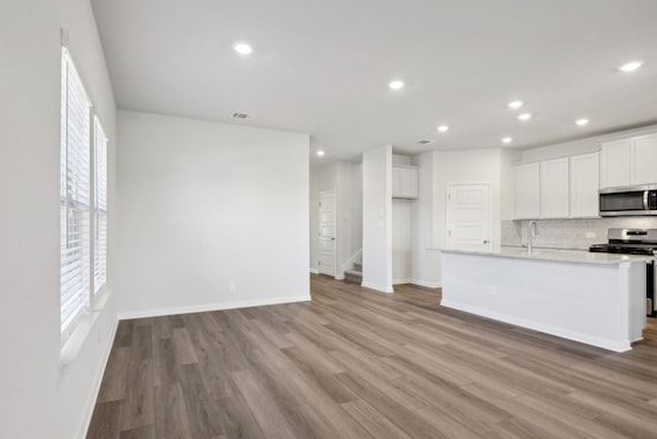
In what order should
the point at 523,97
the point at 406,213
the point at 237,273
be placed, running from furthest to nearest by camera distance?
1. the point at 406,213
2. the point at 237,273
3. the point at 523,97

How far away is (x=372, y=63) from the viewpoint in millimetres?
3273

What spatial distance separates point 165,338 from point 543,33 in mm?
4537

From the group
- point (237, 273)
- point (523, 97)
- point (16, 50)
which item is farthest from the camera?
point (237, 273)

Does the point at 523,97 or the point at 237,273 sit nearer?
the point at 523,97

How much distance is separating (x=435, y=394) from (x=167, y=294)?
12.2 feet

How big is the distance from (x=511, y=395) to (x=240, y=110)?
417cm

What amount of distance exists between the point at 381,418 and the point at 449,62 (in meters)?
3.03

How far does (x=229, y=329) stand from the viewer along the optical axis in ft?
13.4

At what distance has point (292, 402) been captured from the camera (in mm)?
2420

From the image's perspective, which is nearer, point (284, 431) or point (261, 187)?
point (284, 431)

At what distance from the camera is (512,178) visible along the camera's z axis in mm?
6885

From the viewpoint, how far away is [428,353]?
3.37 m

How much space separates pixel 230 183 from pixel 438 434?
416cm

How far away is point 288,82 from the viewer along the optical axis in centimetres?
367

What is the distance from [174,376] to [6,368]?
2.10 meters

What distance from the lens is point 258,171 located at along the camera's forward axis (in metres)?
5.35

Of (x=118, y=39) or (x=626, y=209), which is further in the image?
(x=626, y=209)

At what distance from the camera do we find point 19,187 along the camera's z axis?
1079mm

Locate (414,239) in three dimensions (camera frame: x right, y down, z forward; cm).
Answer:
(184, 44, 748)

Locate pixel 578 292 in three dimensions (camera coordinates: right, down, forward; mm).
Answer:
(2669, 783, 3757)

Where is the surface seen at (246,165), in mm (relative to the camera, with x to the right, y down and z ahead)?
(-1245, -820, 5271)

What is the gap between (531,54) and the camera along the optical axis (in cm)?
312
